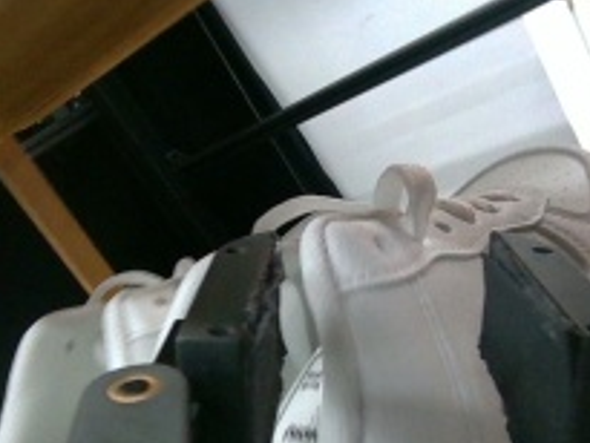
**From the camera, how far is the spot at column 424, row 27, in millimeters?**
1670

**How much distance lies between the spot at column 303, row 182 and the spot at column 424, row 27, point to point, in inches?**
22.6

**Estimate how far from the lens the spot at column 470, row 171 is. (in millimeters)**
1775

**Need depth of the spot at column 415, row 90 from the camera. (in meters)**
1.743

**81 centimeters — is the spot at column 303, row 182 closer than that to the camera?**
no

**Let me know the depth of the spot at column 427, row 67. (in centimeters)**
170.0

